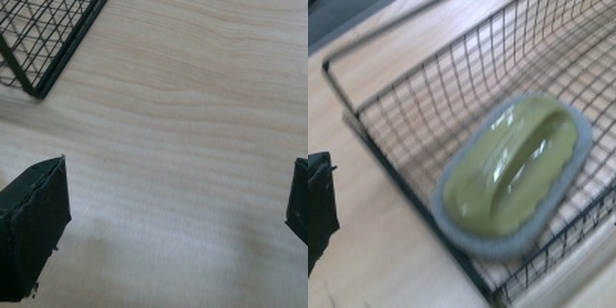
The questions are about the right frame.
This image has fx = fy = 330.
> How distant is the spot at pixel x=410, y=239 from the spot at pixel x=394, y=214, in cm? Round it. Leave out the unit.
3
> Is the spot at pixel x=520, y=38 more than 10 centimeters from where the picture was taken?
yes
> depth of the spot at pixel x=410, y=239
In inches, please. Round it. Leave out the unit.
10
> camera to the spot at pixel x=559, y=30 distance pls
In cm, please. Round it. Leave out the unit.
33
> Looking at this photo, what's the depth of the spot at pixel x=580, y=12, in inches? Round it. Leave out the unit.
13
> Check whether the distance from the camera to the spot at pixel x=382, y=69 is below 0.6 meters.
yes
